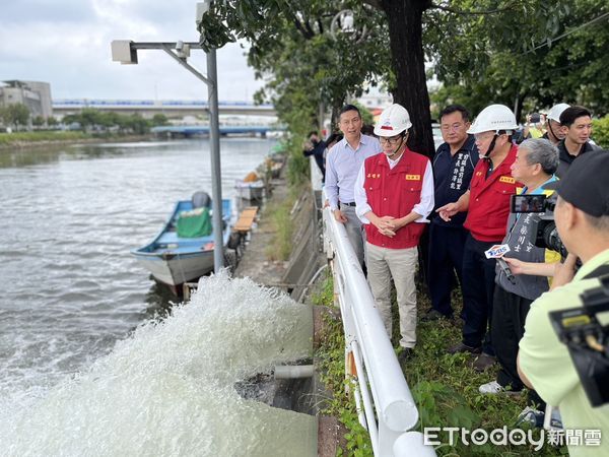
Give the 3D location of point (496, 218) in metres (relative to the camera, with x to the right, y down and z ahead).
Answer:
(1.31, -0.07, 3.17)

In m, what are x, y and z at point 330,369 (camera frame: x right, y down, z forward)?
(0.19, 1.03, 3.39)

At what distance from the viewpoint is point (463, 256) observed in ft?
11.6

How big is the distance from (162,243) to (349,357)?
10082 millimetres

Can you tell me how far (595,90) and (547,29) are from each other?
11215mm

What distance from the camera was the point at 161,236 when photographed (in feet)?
41.9

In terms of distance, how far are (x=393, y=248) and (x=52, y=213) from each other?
2118 cm

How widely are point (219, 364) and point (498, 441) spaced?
215cm

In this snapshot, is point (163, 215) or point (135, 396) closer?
point (135, 396)

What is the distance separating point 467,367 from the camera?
11.1 ft

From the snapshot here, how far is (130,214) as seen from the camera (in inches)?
826

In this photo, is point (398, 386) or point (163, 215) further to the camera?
point (163, 215)

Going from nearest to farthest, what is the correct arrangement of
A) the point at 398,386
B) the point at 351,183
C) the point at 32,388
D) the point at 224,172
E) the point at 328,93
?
the point at 398,386
the point at 351,183
the point at 32,388
the point at 328,93
the point at 224,172

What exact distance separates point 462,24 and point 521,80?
362 inches

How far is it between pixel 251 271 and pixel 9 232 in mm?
13034

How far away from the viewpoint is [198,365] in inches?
144

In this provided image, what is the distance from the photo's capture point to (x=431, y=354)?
11.5 ft

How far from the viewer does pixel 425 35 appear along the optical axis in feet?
18.1

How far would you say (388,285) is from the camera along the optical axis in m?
3.56

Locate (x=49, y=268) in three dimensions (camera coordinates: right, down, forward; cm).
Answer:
(-734, 115, 1334)

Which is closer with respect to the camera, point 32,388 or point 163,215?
point 32,388

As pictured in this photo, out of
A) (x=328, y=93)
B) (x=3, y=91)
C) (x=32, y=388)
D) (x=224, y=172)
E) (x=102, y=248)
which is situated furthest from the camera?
(x=3, y=91)

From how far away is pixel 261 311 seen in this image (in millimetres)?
4406
